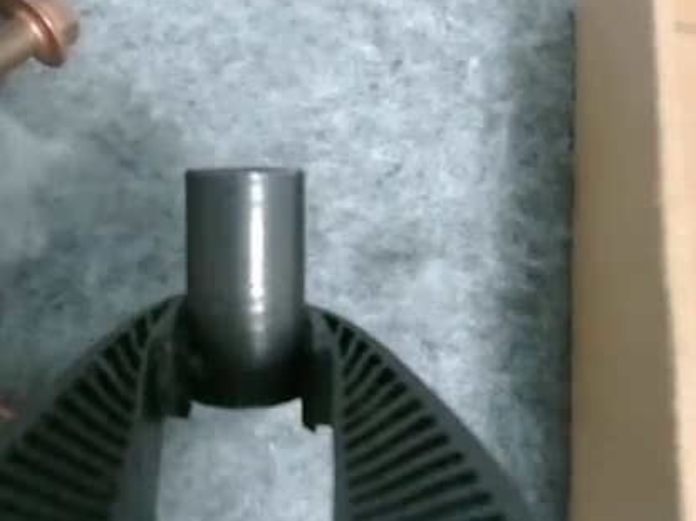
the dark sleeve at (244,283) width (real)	1.8cm
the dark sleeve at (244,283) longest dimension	3.6cm
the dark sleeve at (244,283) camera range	11.4cm
